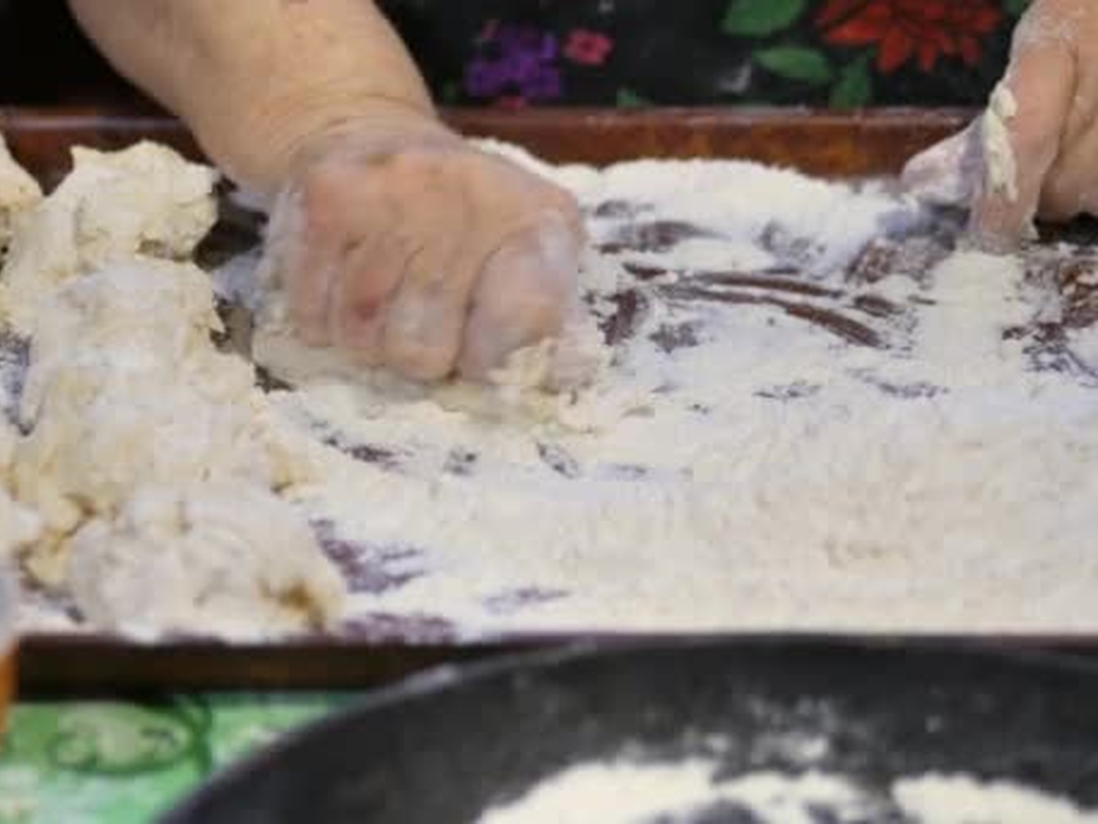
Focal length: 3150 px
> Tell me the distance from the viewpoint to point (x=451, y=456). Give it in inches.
39.9
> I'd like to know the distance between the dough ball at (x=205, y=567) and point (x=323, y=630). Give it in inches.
1.5
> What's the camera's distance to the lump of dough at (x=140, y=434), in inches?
37.3
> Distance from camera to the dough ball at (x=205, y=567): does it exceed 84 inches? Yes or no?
no
